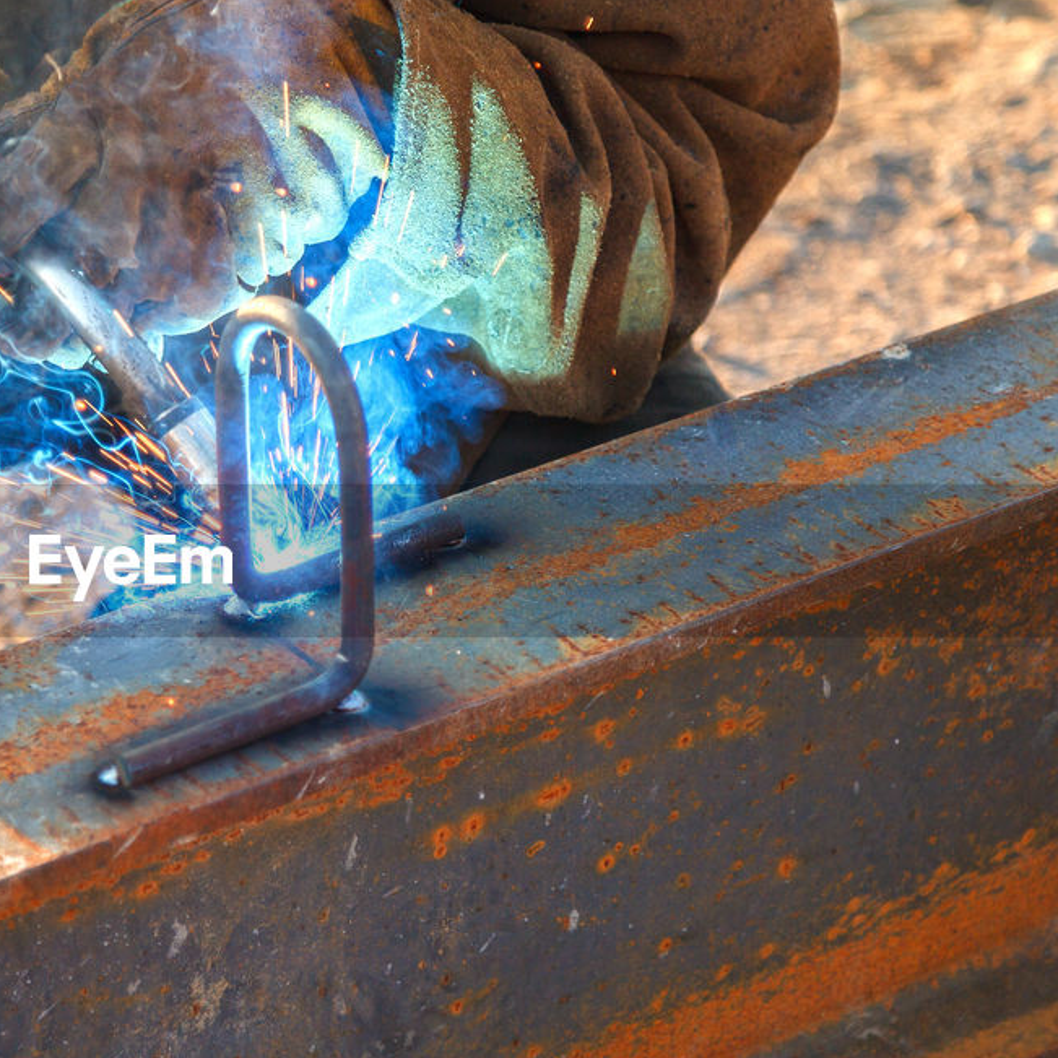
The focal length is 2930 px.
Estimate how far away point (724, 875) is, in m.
1.019
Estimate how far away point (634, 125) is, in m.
1.198
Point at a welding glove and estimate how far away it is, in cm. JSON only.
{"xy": [195, 142], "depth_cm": 110.7}
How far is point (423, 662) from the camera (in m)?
0.931
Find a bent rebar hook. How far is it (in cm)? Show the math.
Location: (299, 576)
Opposite edges: (241, 746), (329, 333)
Span in pixels = √((329 - 241)² + (746 - 333)²) = 422 px
Actual span ≈ 12.8 cm
Distance from the camera = focal length × actual span / span in pixels = 2930 × 12.8 / 422 = 88.9 cm
